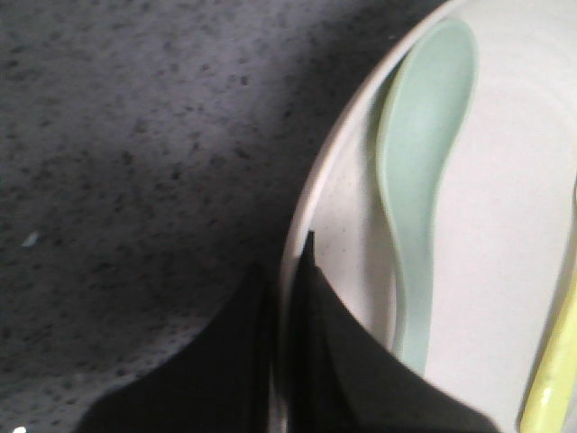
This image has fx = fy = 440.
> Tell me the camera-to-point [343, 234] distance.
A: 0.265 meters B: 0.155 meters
B: 0.155 meters
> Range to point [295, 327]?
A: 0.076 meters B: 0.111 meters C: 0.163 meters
B: 0.111 meters
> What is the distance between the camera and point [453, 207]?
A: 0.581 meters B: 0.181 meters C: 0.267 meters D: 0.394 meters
B: 0.181 meters
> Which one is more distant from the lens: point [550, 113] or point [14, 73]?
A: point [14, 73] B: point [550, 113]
B: point [550, 113]
